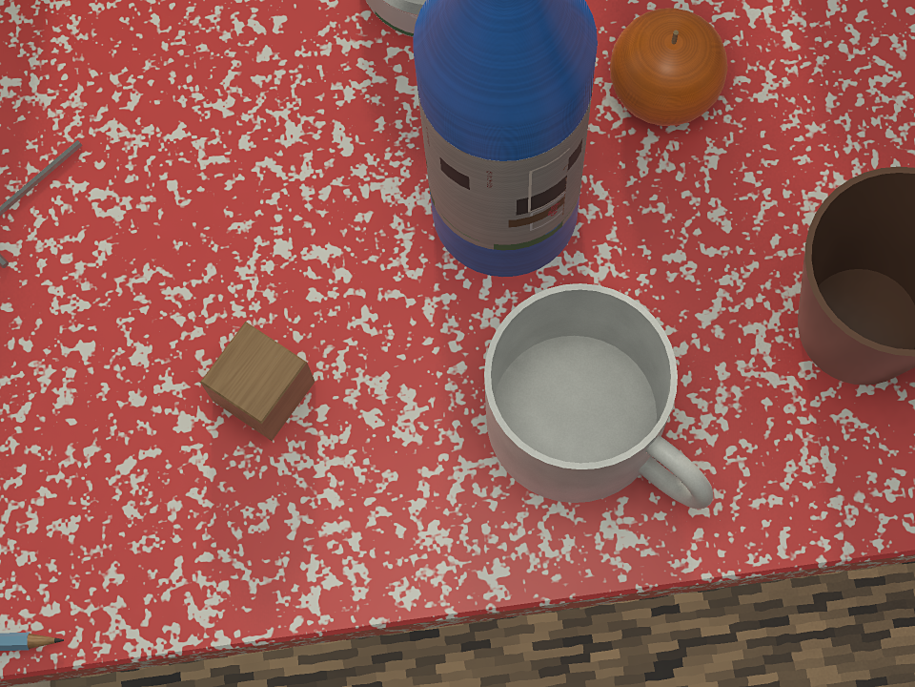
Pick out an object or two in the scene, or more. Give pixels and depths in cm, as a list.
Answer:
- mug [585, 398]: 80.9 cm

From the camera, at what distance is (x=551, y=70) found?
2.099ft

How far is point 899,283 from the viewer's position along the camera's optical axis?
0.821 metres

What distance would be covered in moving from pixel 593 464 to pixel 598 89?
0.234 meters

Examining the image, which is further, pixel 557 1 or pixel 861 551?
pixel 861 551

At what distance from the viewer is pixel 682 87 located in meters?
0.809

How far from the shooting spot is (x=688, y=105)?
0.816 metres

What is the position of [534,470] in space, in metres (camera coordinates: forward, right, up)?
(0.753, 0.036, -0.059)

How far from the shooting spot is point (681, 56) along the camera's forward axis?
0.806 m

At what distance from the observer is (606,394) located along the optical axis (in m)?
0.809

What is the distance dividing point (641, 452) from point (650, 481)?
49mm

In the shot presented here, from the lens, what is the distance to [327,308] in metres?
0.831

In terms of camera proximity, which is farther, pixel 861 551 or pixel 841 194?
pixel 861 551

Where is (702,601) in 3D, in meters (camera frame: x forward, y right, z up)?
(1.509, 0.229, -0.240)

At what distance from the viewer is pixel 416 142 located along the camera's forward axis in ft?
2.809

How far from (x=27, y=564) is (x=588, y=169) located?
0.348m

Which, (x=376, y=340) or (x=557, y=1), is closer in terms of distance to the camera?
(x=557, y=1)

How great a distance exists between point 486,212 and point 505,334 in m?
0.057
